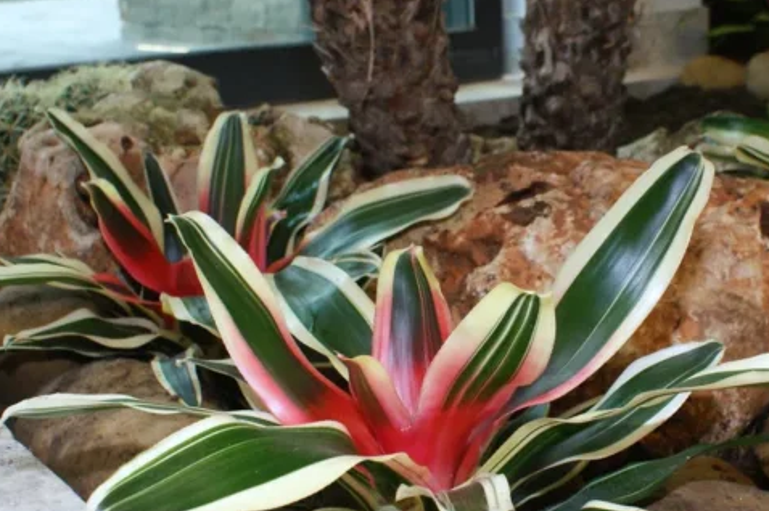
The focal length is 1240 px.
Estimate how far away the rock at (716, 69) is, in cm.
418.0
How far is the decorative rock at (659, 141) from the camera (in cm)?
235.7
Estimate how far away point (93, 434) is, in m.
0.984
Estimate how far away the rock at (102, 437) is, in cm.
104.7
